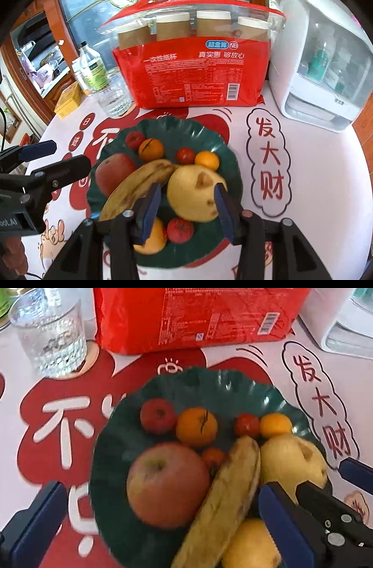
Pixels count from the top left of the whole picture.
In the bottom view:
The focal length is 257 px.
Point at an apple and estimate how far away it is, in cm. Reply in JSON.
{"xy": [168, 485], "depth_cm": 17.9}
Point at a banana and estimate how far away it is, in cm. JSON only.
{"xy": [221, 516], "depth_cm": 16.5}
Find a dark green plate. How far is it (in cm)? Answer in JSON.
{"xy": [204, 382], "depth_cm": 27.3}
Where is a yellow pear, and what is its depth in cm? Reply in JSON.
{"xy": [291, 462], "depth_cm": 19.3}
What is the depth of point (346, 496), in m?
0.240
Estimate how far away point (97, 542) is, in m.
0.206
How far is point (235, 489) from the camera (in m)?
0.172
